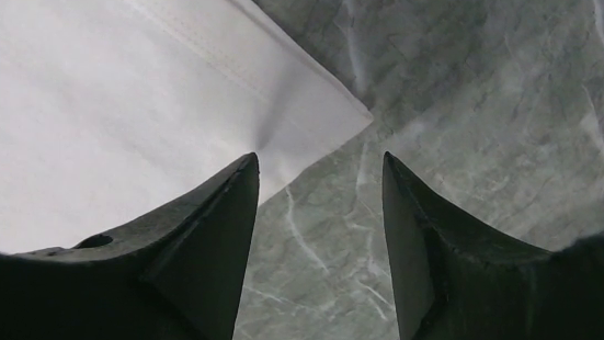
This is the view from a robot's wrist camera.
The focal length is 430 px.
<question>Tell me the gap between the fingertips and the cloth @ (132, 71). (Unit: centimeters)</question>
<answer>7.0 cm</answer>
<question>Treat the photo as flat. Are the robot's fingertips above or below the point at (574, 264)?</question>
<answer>above</answer>
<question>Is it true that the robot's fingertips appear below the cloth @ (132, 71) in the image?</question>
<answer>yes</answer>
